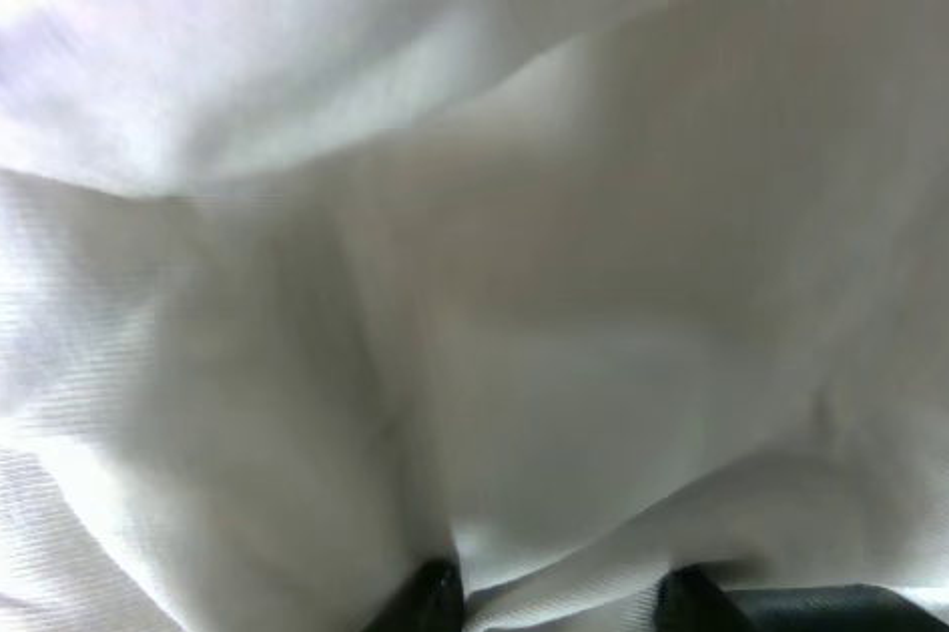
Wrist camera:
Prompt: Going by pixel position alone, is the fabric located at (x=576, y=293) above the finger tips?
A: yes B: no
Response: A

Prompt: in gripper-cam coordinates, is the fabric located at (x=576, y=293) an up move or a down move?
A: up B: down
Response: A

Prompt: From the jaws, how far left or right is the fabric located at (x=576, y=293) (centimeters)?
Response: 0.5 centimetres right

